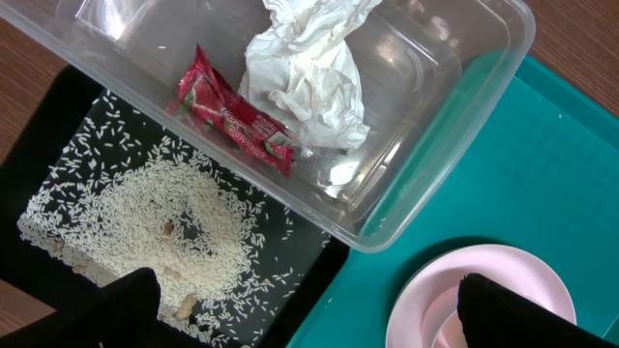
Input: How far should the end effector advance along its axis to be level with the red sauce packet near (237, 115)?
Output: Something like 18.0 cm.
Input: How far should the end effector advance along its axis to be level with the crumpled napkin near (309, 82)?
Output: Something like 18.7 cm.
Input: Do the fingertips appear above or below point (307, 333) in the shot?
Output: In the shot, the fingertips are above point (307, 333).
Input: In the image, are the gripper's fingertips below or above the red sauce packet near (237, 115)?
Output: The gripper's fingertips appear below the red sauce packet near (237, 115) in the image.
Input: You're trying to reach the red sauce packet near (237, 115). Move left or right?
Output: Hmm, left.
